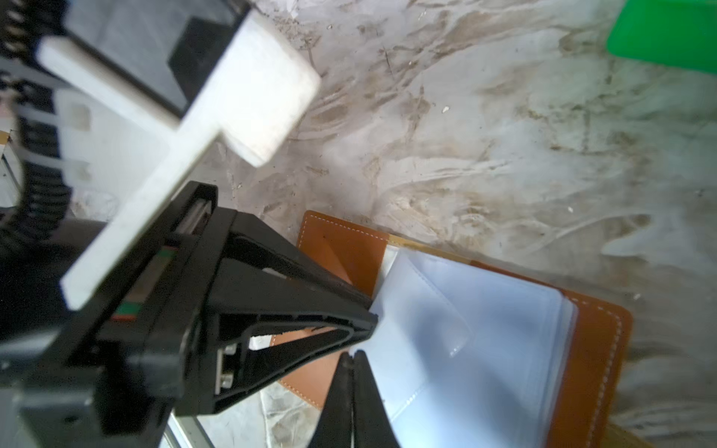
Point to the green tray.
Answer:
(667, 34)

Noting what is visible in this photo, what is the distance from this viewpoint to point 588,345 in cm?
10.5

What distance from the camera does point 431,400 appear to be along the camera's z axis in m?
0.123

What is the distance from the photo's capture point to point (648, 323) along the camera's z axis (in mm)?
102

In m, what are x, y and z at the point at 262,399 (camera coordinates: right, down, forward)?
(-0.062, 0.112, 0.170)

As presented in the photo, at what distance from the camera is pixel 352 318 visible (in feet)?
0.383

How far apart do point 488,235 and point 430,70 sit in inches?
3.69

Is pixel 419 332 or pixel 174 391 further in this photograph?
pixel 419 332

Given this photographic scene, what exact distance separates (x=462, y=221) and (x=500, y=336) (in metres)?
0.053

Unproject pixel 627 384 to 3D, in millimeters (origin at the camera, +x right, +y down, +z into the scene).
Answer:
(112, 62, 103)

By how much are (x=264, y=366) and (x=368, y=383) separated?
2.44 inches

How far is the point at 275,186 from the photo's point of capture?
0.599 ft

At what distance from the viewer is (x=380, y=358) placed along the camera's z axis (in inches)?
5.31

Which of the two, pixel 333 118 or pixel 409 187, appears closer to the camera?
pixel 409 187

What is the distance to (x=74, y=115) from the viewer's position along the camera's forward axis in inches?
2.62

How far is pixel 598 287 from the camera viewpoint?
0.109 m

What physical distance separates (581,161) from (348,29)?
15.4cm
